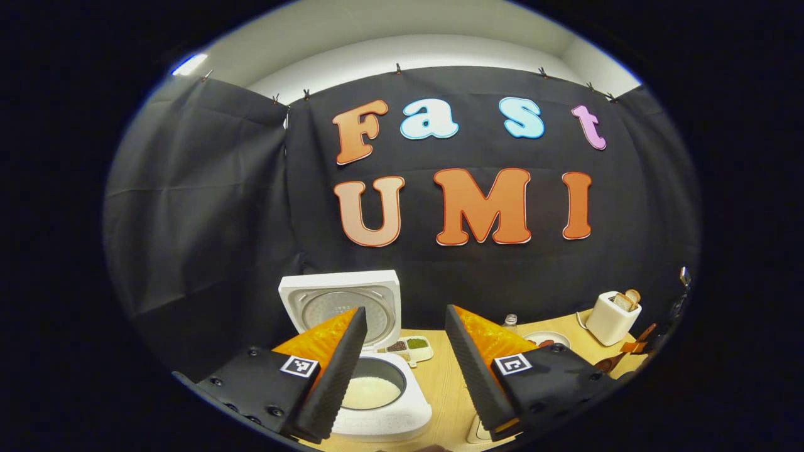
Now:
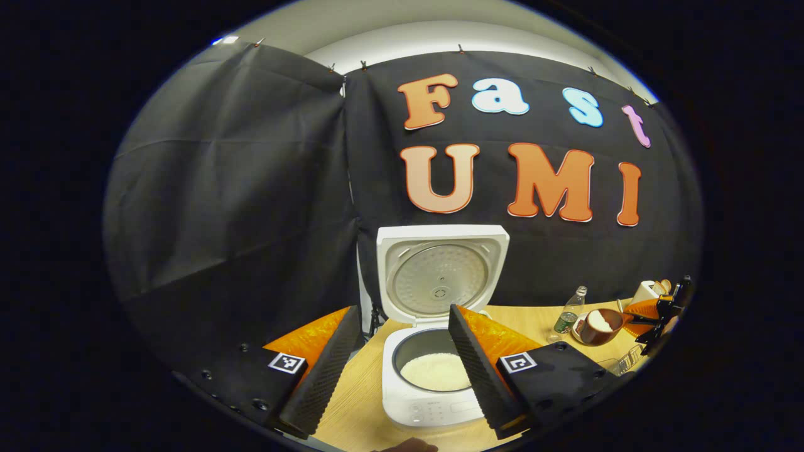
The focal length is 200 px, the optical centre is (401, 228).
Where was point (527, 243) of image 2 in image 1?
[462, 269]
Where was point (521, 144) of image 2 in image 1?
[447, 170]
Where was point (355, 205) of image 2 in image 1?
[299, 240]
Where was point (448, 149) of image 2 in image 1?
[376, 183]
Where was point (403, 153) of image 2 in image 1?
[336, 189]
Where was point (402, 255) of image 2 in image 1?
[302, 301]
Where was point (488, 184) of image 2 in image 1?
[416, 215]
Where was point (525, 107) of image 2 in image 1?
[454, 128]
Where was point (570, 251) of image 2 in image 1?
[511, 273]
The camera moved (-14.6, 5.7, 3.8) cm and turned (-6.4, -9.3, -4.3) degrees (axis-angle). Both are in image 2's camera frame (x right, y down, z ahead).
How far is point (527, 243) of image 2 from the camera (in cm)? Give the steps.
Match in image 1: (462, 269)
Lens distortion: too large to triangulate
Estimated depth ≈ 64.4 cm
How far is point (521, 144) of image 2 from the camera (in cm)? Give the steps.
Match in image 1: (447, 170)
Lens distortion: too large to triangulate
Estimated depth ≈ 57.9 cm
